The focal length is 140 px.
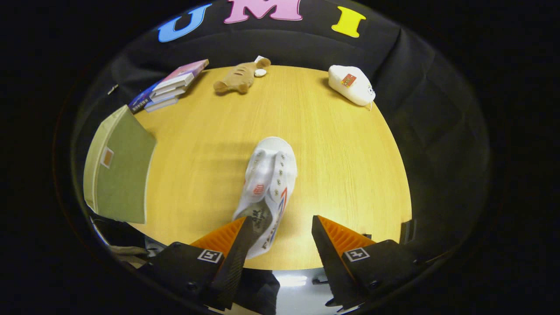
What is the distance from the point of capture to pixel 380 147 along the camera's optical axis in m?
0.332

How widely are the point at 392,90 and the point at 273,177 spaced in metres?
0.729

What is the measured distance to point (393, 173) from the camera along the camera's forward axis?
300 millimetres

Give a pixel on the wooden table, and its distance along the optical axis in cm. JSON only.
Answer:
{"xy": [349, 175], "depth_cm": 28.8}

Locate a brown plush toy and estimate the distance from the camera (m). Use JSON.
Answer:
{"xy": [240, 76], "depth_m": 0.363}

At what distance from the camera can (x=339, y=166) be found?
0.296 m

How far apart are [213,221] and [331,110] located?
436mm

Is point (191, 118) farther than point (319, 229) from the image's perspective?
Yes

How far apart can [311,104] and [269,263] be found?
0.458 metres

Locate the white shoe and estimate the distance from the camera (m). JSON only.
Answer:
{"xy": [268, 188], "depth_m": 0.197}

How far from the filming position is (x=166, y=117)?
0.341m

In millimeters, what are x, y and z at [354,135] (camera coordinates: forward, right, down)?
(341, 185, -84)

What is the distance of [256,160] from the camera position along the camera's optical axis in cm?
23.6

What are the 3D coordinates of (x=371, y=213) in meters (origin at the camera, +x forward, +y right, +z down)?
(0.250, 0.189, 0.124)

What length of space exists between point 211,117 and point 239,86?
14.2cm

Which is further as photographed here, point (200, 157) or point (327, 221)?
point (200, 157)

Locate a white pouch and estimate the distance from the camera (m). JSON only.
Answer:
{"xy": [352, 85], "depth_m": 0.344}

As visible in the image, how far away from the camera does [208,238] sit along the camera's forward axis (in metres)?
0.090

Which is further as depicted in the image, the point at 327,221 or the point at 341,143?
the point at 341,143

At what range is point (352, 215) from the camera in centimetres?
24.8

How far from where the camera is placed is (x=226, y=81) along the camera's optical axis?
1.160ft

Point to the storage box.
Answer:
[120, 170]
